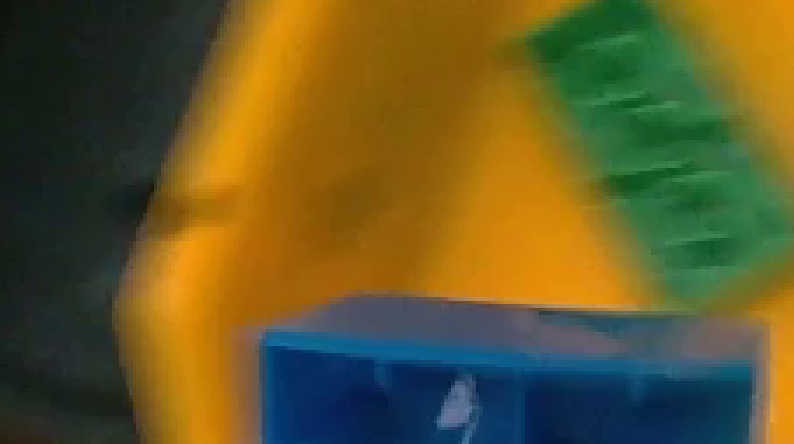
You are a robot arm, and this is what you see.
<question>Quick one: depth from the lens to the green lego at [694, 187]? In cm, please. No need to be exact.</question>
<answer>25</answer>
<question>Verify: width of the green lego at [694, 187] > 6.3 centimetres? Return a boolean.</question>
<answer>False</answer>
